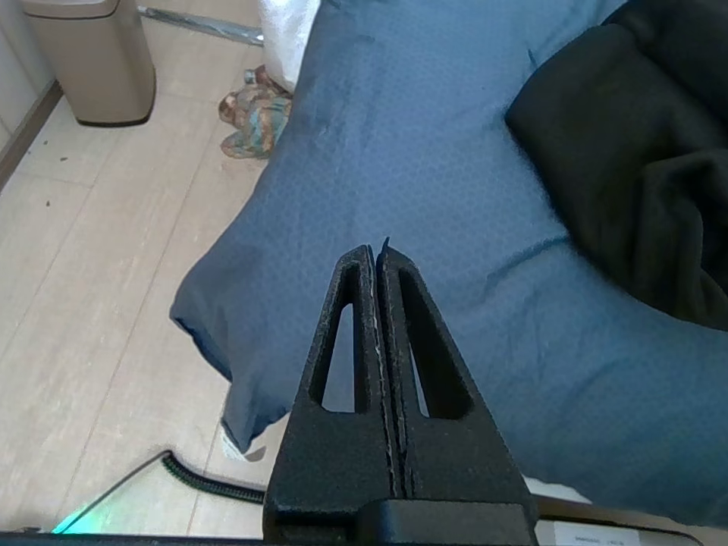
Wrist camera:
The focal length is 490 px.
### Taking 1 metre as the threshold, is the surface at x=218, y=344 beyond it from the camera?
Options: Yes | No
No

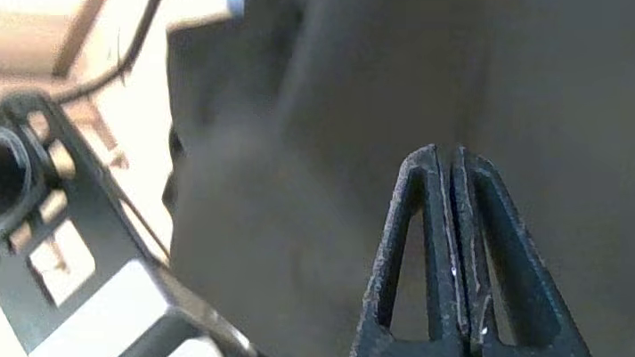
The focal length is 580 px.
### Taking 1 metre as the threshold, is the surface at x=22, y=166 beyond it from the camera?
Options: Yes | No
No

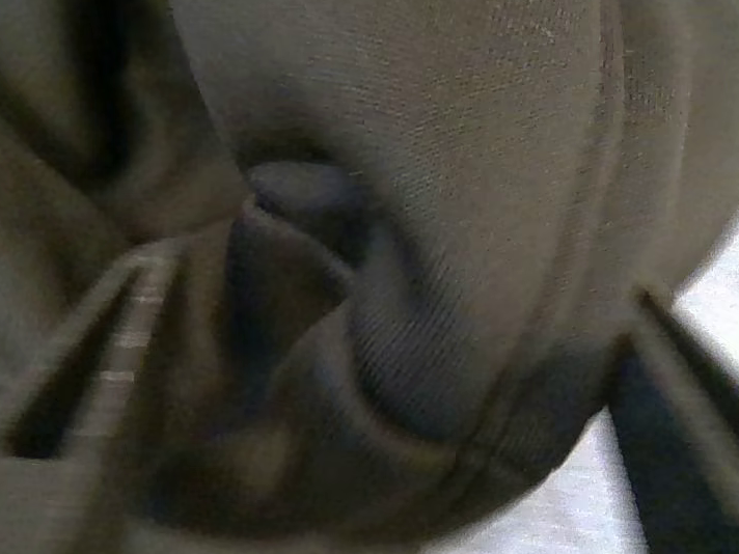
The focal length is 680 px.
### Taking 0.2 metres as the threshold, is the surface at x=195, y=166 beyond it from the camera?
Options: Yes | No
No

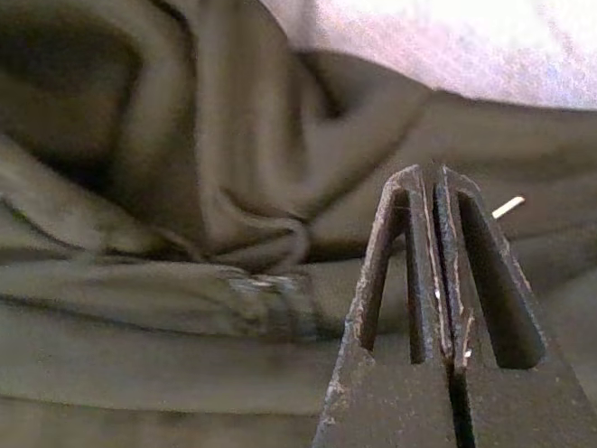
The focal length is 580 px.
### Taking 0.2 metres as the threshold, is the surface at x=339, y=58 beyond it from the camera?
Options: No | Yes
Yes

